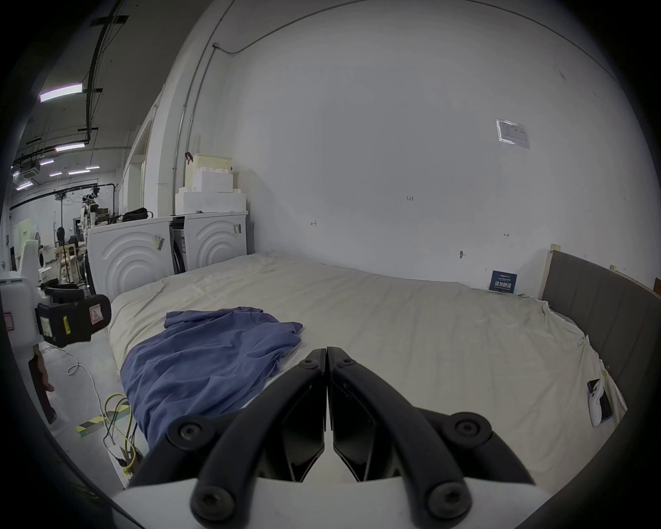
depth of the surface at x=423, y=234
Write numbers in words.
one hundred four centimetres
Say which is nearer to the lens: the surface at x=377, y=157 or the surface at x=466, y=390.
the surface at x=466, y=390
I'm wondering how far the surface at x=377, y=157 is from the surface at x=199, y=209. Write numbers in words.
one hundred twenty-two centimetres
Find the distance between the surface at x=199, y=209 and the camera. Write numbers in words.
one hundred twelve centimetres
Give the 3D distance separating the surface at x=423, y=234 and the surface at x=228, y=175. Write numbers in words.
one hundred forty-seven centimetres
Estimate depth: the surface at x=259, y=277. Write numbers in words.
ninety-four centimetres
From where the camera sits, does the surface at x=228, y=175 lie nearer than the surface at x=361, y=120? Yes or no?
no
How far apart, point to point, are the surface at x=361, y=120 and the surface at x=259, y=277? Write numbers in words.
one hundred fourteen centimetres
